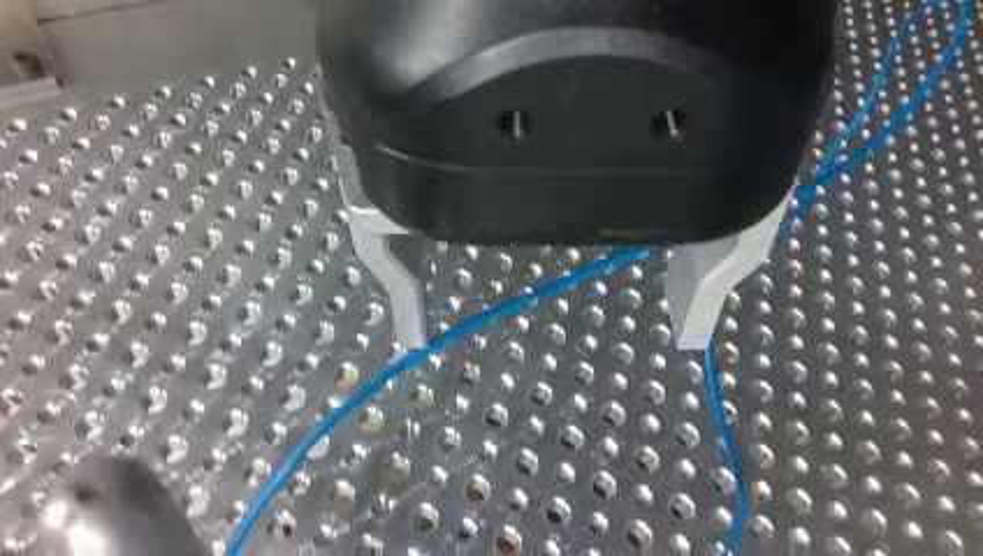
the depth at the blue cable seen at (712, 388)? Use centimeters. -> around 27.7 cm
